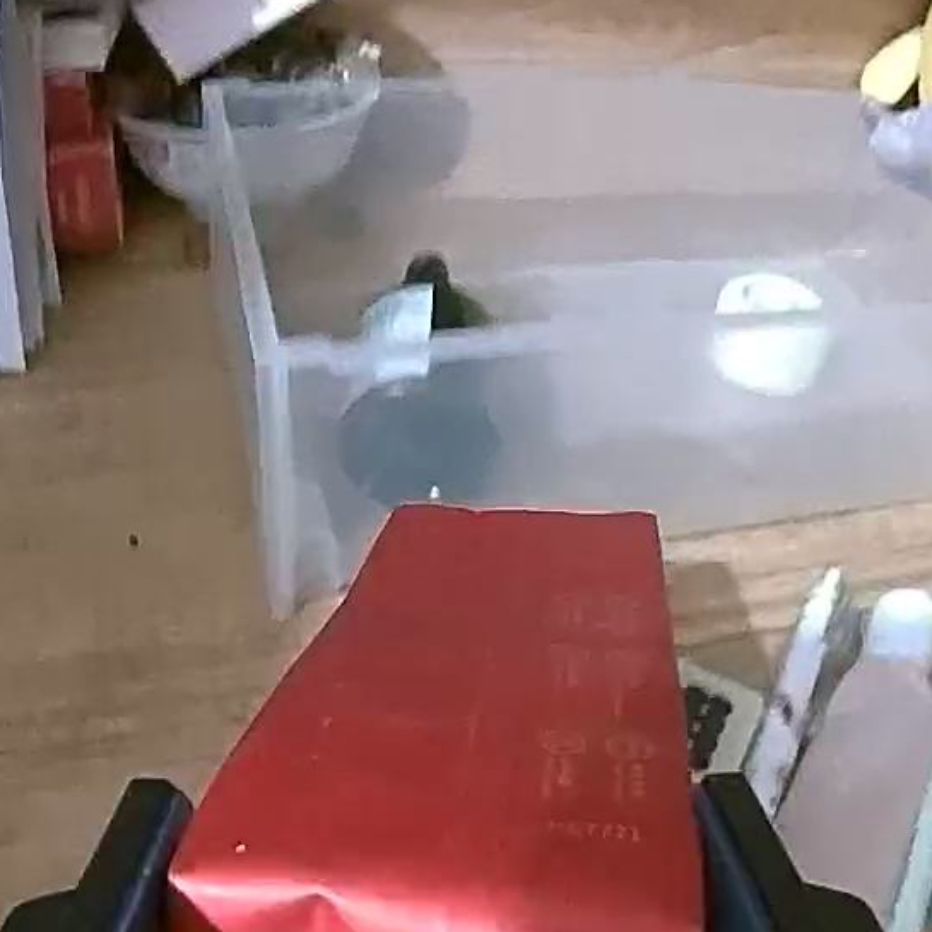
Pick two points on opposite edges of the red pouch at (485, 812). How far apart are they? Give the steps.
Actual size ≈ 5.2 cm
Edge pixels: (200, 802), (695, 821)
Apparent size = √((695 - 200)² + (821 - 802)²) = 495 px
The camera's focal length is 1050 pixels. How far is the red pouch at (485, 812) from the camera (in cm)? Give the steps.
Distance = focal length · actual size / apparent size = 1050 · 5.2 / 495 = 11.0 cm
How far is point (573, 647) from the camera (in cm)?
14.6
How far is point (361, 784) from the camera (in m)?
0.11
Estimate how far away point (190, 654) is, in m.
0.25
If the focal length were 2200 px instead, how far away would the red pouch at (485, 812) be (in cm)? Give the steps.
Distance = focal length · actual size / apparent size = 2200 · 5.2 / 495 = 23.1 cm
